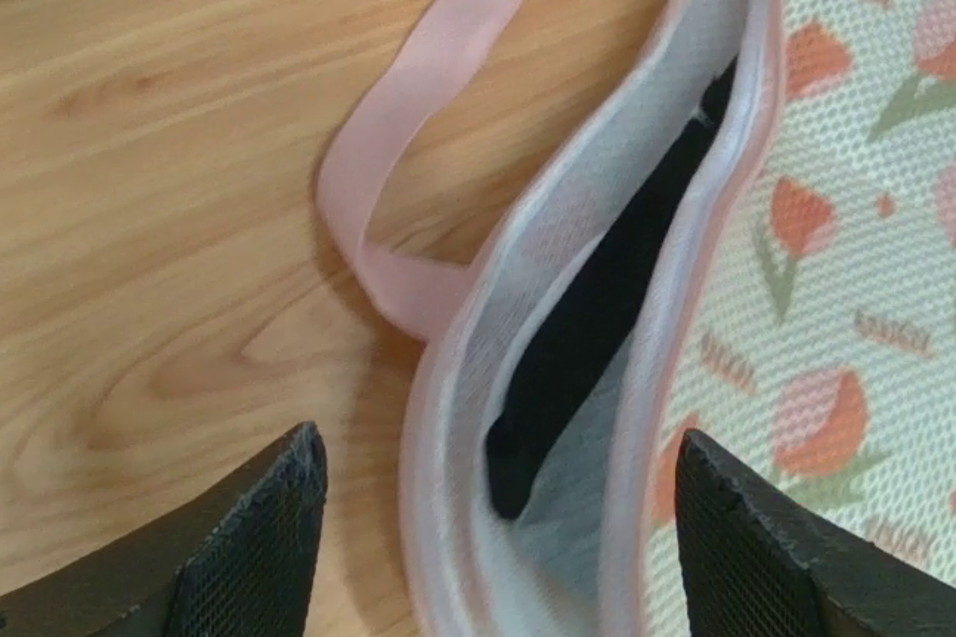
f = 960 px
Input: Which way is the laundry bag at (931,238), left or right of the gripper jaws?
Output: right
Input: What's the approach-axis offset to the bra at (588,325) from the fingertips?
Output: 7.2 cm
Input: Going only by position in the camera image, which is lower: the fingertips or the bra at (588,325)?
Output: the fingertips
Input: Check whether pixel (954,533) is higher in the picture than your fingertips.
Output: no
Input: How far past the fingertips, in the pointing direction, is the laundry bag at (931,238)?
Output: 9.0 cm
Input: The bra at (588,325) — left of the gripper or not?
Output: no
